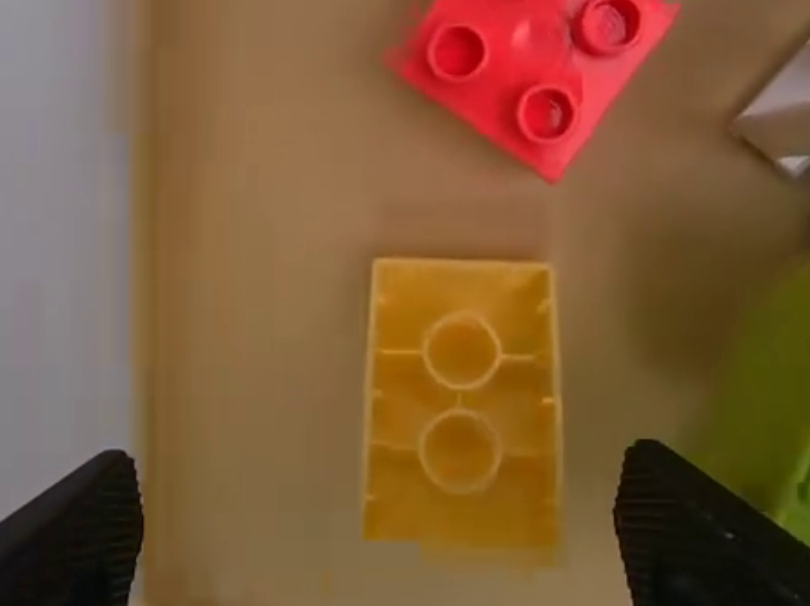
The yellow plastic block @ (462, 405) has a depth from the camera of 123 millimeters.
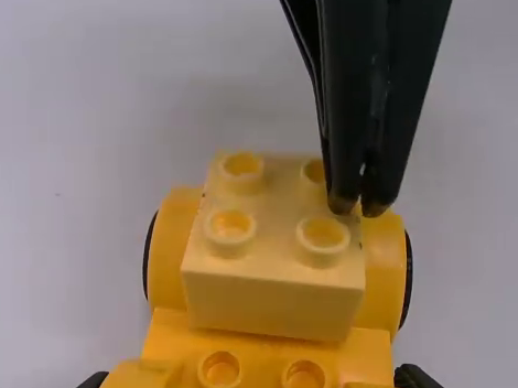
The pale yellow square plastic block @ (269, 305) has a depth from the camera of 81 millimeters.
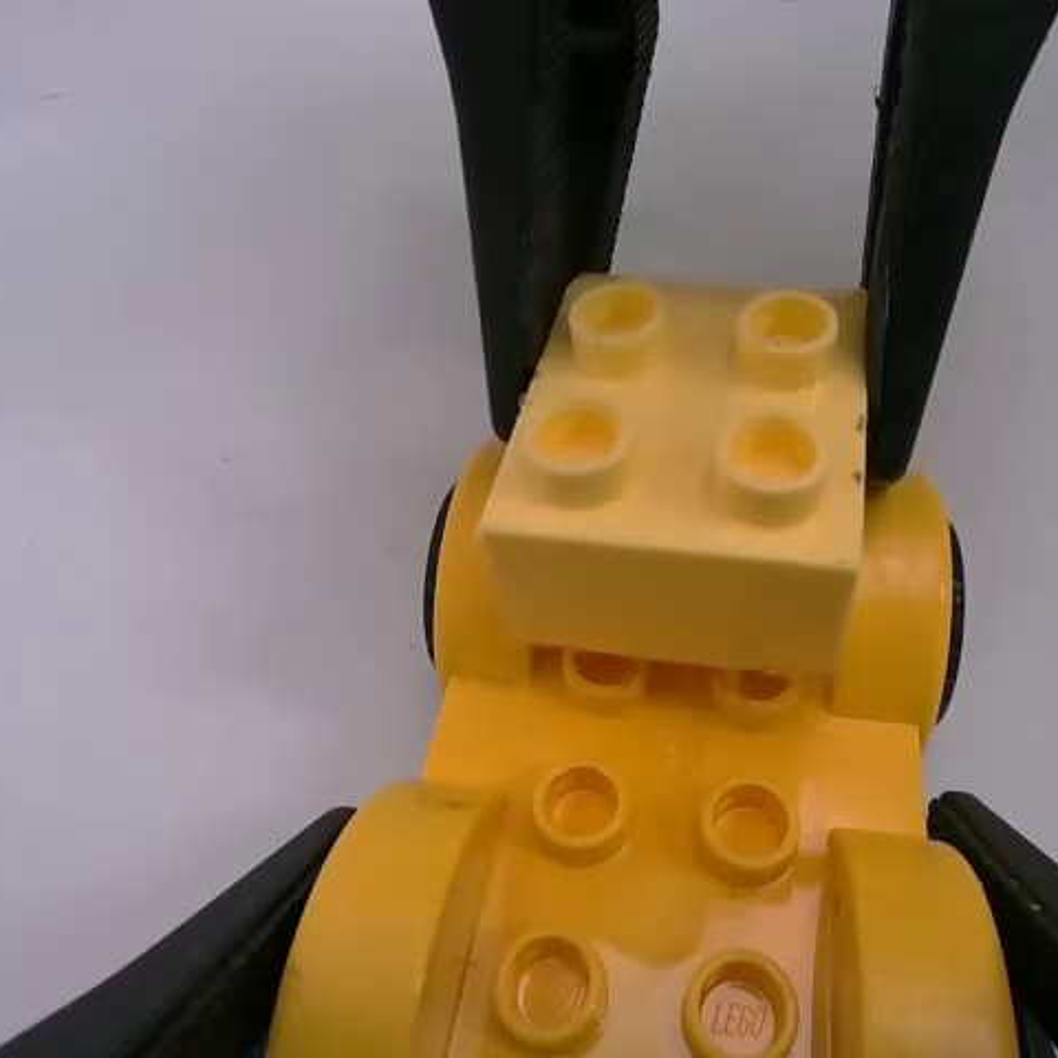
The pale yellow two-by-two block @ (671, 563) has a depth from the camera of 74 millimeters.
